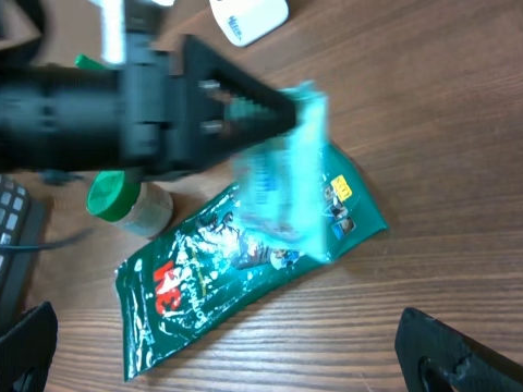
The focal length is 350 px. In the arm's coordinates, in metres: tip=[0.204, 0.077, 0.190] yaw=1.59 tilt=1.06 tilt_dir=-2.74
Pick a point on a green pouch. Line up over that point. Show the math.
Green pouch: at (206, 268)
Spot straight below the gripper: (389, 367)
Error right in the picture ≈ -0.150 m
Error up in the picture ≈ 0.094 m
Picture right, in the arm's axes = (cos(yaw), sin(yaw)) = (cos(1.59), sin(1.59)) = (-0.019, 1.000)
Picture up, in the arm's axes = (-sin(yaw), cos(yaw)) = (-1.000, -0.019)
Move = error right * picture right + error up * picture up = -0.150 * (-0.019, 1.000) + 0.094 * (-1.000, -0.019) = (-0.091, -0.152) m
Target = tip + move = (0.204, 0.077) + (-0.091, -0.152) = (0.113, -0.075) m
Distance to move = sqrt((-0.091)^2 + (-0.152)^2) = 0.177 m
Lined up already (within 0.02 m)? 0.177 >= 0.02, so no
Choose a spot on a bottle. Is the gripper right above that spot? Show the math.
Bottle: at (134, 205)
Spot straight below the gripper: (389, 367)
Error right in the picture ≈ -0.217 m
Error up in the picture ≈ 0.163 m
Picture right, in the arm's axes = (cos(yaw), sin(yaw)) = (cos(1.59), sin(1.59)) = (-0.019, 1.000)
Picture up, in the arm's axes = (-sin(yaw), cos(yaw)) = (-1.000, -0.019)
Move = error right * picture right + error up * picture up = -0.217 * (-0.019, 1.000) + 0.163 * (-1.000, -0.019) = (-0.159, -0.220) m
Target = tip + move = (0.204, 0.077) + (-0.159, -0.220) = (0.045, -0.143) m
Distance to move = sqrt((-0.159)^2 + (-0.220)^2) = 0.271 m
Lined up (within 0.02 m)? 0.271 >= 0.02, so no
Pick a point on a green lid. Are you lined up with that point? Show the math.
Green lid: at (112, 196)
Spot straight below the gripper: (389, 367)
Error right in the picture ≈ -0.227 m
Error up in the picture ≈ 0.167 m
Picture right, in the arm's axes = (cos(yaw), sin(yaw)) = (cos(1.59), sin(1.59)) = (-0.019, 1.000)
Picture up, in the arm's axes = (-sin(yaw), cos(yaw)) = (-1.000, -0.019)
Move = error right * picture right + error up * picture up = -0.227 * (-0.019, 1.000) + 0.167 * (-1.000, -0.019) = (-0.163, -0.230) m
Target = tip + move = (0.204, 0.077) + (-0.163, -0.230) = (0.041, -0.153) m
Distance to move = sqrt((-0.163)^2 + (-0.230)^2) = 0.282 m
Lined up (within 0.02 m)? 0.282 >= 0.02, so no
